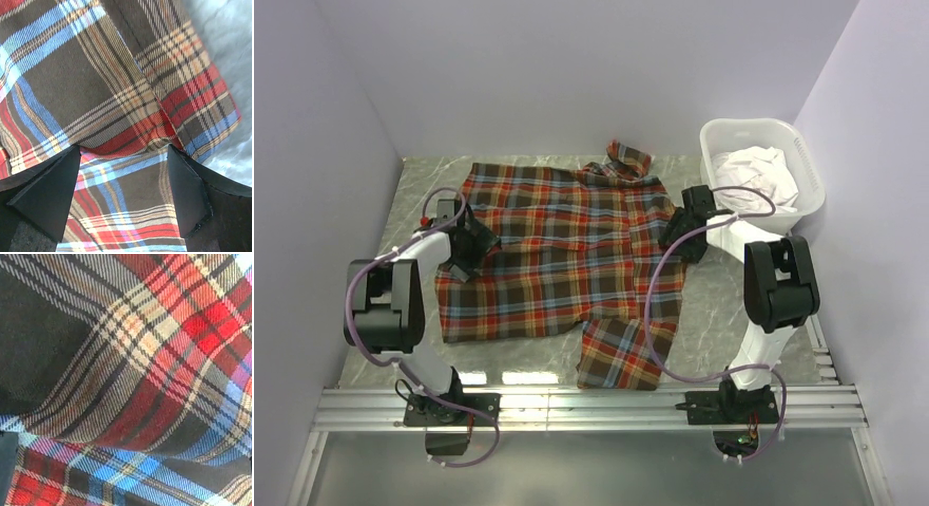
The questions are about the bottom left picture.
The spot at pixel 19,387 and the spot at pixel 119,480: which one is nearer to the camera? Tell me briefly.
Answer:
That's the spot at pixel 19,387.
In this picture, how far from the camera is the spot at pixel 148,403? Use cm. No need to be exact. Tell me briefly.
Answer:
The spot at pixel 148,403 sits about 16 cm away.
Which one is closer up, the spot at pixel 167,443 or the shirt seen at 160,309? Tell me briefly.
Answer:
That's the shirt seen at 160,309.
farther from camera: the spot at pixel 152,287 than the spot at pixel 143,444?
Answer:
no
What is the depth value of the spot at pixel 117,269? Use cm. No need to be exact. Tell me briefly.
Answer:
Roughly 13 cm.
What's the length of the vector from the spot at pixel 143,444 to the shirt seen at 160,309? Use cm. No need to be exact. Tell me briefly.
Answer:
About 6 cm, straight-line.
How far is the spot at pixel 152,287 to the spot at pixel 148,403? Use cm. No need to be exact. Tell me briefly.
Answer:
Around 4 cm.
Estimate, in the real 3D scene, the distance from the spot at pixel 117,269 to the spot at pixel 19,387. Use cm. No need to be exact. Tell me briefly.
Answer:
Approximately 5 cm.
